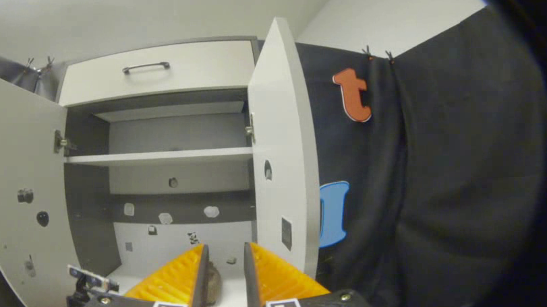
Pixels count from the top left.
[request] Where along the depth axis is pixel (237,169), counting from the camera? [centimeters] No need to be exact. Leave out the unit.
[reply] 72
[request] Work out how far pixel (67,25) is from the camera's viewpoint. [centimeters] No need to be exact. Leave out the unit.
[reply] 86
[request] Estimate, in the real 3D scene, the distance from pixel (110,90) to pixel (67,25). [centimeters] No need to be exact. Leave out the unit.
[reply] 177
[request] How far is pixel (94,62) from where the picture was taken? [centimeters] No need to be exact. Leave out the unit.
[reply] 36
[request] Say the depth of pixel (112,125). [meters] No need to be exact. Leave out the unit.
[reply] 0.59
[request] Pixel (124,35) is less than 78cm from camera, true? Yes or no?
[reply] No
